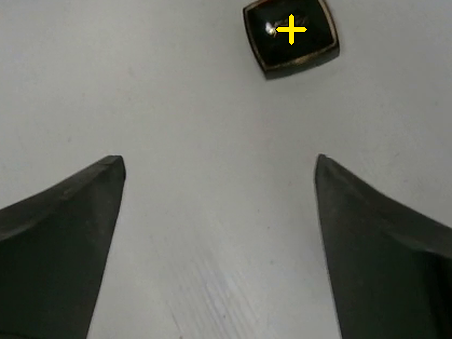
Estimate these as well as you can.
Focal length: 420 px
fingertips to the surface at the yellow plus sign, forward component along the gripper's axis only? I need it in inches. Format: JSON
{"result_in": 7.1}
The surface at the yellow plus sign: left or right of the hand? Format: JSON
{"result": "right"}
